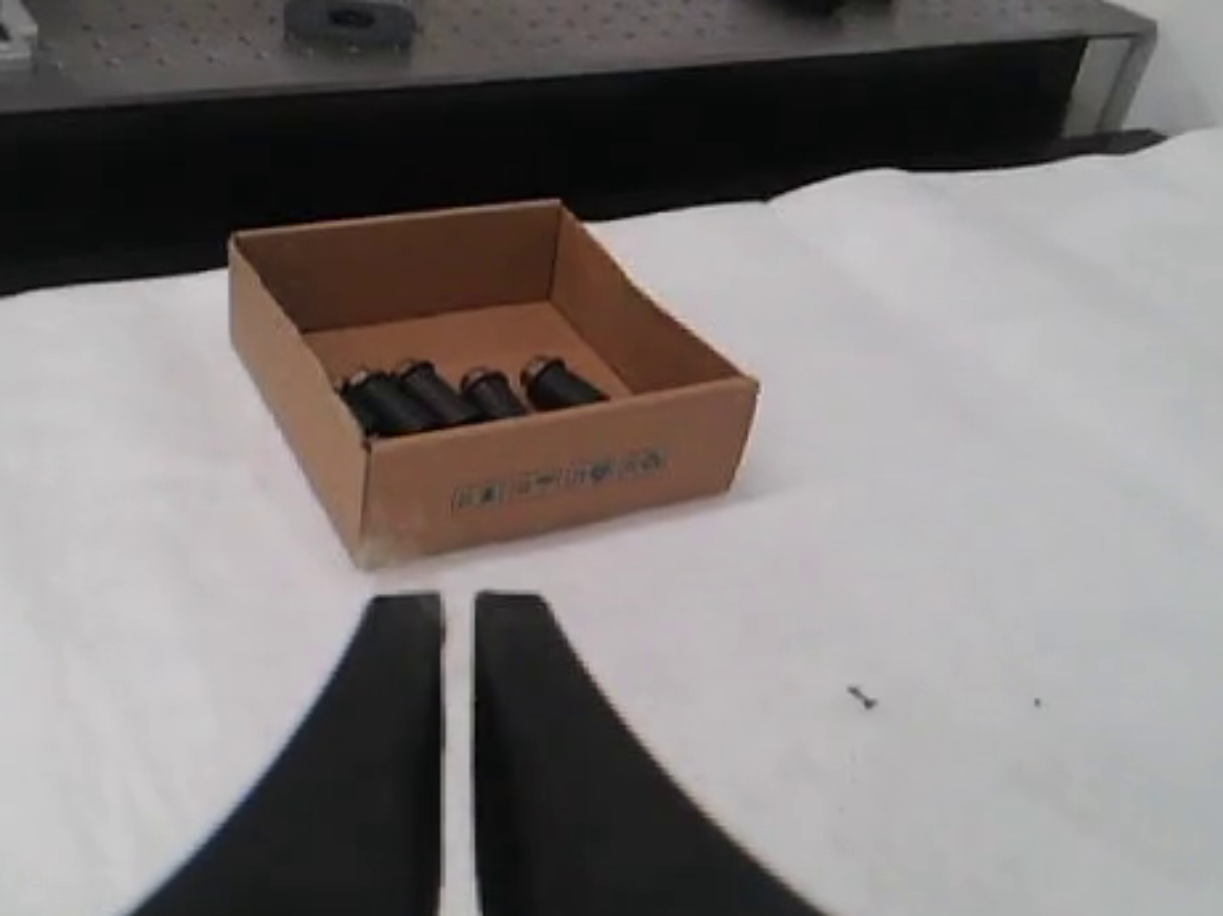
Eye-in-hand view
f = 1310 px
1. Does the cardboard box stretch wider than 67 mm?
yes
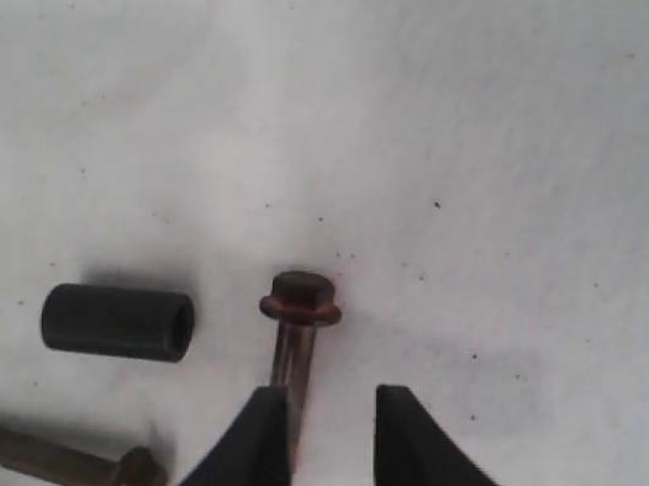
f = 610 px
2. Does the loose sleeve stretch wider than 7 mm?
yes
